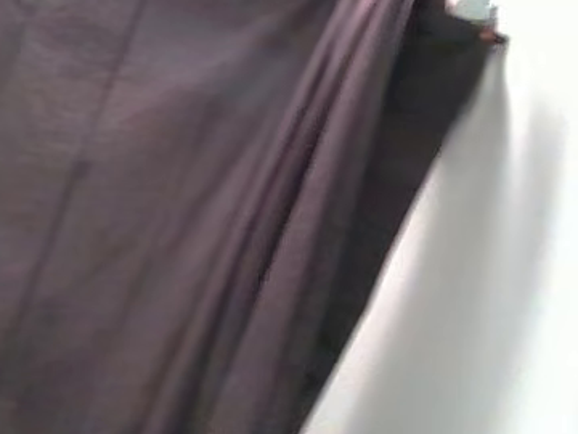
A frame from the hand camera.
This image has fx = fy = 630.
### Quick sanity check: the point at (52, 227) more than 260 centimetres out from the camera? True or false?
false

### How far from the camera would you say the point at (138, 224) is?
about 125.5 centimetres

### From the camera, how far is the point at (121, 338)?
about 119.0 centimetres

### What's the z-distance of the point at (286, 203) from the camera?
about 117.4 centimetres

